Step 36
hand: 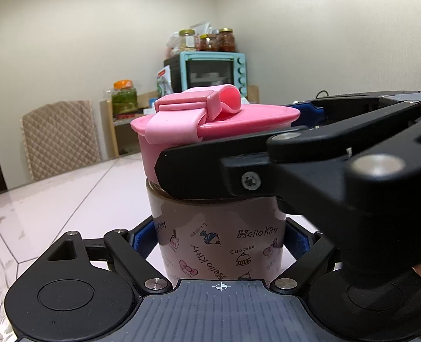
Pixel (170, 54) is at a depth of 48.2 inches.
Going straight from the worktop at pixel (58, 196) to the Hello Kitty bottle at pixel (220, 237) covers 16.1 inches.
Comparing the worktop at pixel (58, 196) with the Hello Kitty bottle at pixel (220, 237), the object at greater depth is the worktop.
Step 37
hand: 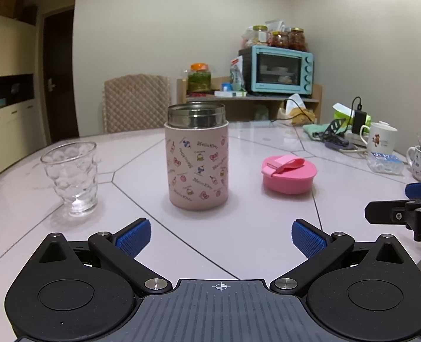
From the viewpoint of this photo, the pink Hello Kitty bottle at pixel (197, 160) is 10.5 inches away.
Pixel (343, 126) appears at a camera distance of 23.9 inches.
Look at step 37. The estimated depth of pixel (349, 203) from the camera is 11.5 inches.
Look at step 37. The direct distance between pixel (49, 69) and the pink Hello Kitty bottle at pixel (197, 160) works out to 130.9 inches.
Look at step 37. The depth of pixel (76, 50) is 45.1 inches.
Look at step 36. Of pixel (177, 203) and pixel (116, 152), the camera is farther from pixel (116, 152).
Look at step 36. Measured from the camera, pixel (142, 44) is 45.9 inches away.
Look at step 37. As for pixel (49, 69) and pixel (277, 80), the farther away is pixel (49, 69).
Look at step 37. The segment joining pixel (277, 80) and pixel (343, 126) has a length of 32.3 inches.
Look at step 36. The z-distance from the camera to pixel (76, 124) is 39.3 inches.
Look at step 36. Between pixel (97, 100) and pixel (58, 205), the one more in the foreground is pixel (58, 205).
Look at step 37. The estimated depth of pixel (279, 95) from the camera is 50.3 inches.
